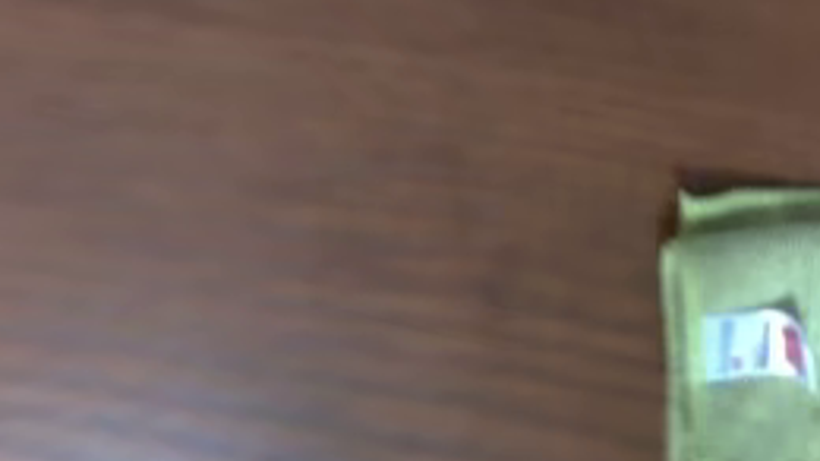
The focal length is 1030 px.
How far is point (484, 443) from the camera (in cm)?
31.7
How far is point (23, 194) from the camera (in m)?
0.289
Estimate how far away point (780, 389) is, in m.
0.331
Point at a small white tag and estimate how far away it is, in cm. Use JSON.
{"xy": [752, 342], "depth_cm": 32.8}
